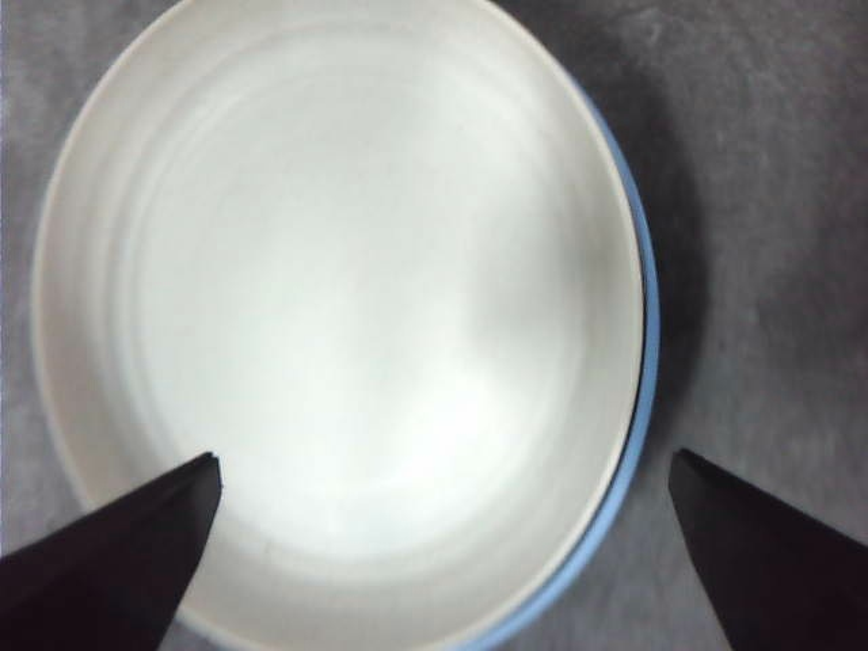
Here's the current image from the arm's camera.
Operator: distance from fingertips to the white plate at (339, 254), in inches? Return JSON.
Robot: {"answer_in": 4.3}
